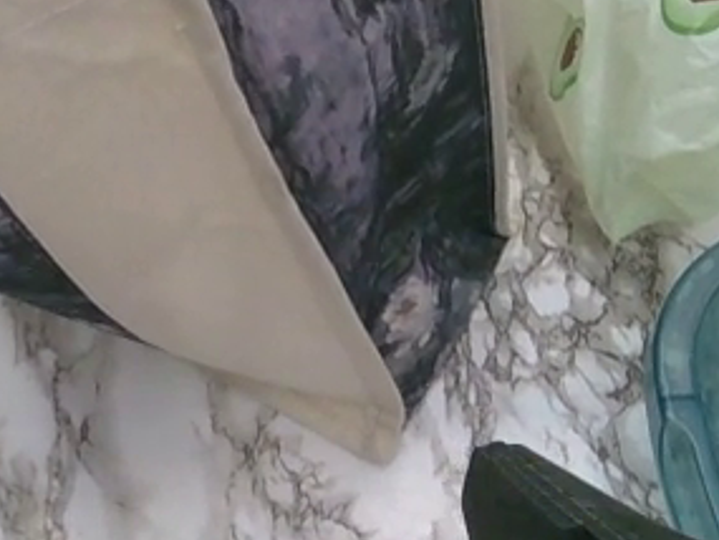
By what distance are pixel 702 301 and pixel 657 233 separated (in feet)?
0.40

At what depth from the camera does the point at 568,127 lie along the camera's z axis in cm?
52.1

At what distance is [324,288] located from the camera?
0.38 m

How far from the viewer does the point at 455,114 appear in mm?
437

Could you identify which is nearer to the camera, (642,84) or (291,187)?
(291,187)

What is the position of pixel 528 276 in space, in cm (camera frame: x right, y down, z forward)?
(8.9, 0.4, 54.8)

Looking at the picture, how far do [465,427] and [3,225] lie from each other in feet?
0.88

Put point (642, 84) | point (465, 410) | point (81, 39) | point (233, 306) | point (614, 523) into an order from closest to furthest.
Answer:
point (614, 523) < point (81, 39) < point (233, 306) < point (642, 84) < point (465, 410)

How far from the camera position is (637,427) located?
49.8 centimetres

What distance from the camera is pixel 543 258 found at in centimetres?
55.3

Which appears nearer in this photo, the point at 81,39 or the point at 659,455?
the point at 81,39

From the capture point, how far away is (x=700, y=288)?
443 mm

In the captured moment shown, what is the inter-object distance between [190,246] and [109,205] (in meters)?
0.04

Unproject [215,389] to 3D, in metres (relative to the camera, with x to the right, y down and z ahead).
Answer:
(-0.077, 0.064, 0.524)

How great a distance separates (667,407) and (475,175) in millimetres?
149

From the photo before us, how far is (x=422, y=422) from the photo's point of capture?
1.661ft

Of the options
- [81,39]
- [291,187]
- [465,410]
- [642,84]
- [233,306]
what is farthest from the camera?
[465,410]

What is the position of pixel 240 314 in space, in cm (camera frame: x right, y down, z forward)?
(-4.8, 1.8, 39.3)

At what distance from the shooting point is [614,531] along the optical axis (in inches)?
4.18

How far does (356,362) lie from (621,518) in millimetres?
323

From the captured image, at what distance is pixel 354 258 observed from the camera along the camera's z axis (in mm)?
400

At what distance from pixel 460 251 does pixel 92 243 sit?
0.26 meters

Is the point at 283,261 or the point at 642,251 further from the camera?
the point at 642,251
